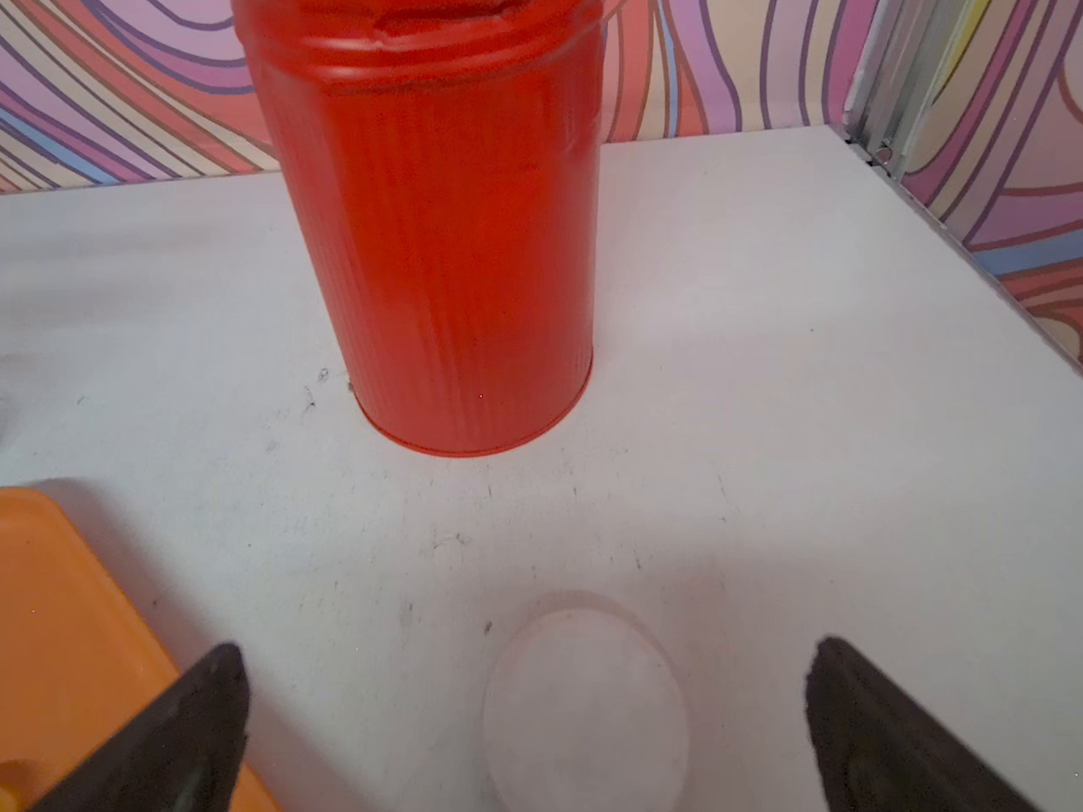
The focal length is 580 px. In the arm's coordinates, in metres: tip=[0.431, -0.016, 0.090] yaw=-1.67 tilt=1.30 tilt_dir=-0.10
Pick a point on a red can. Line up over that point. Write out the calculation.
Red can: pixel (451, 230)
Where the gripper would land: (539, 788)
Gap right in the image ~ -0.023 m
Gap up in the image ~ 0.100 m
Image right, in the arm's axes = (cos(yaw), sin(yaw)) = (cos(-1.67), sin(-1.67)) = (-0.099, -0.995)
Image up, in the arm's axes = (-sin(yaw), cos(yaw)) = (0.995, -0.099)
Move = gap right * image right + gap up * image up = -0.023 * (-0.099, -0.995) + 0.100 * (0.995, -0.099) = (0.102, 0.013) m
Goal = tip + move = (0.431, -0.016) + (0.102, 0.013) = (0.533, -0.003) m
Length of the move = sqrt(0.102**2 + 0.013**2) = 0.103 m
Lined up before the move (within 0.02 m)? 0.103 >= 0.02, so no
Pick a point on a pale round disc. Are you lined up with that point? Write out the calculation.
Pale round disc: pixel (584, 729)
Where the gripper would land: (539, 788)
Gap right in the image ~ 0.012 m
Gap up in the image ~ 0.012 m
Image right, in the arm's axes = (cos(yaw), sin(yaw)) = (cos(-1.67), sin(-1.67)) = (-0.099, -0.995)
Image up, in the arm's axes = (-sin(yaw), cos(yaw)) = (0.995, -0.099)
Move = gap right * image right + gap up * image up = 0.012 * (-0.099, -0.995) + 0.012 * (0.995, -0.099) = (0.011, -0.013) m
Goal = tip + move = (0.431, -0.016) + (0.011, -0.013) = (0.442, -0.029) m
Length of the move = sqrt(0.011**2 + (-0.013)**2) = 0.017 m
Lined up (within 0.02 m)? 0.017 < 0.02, so yes
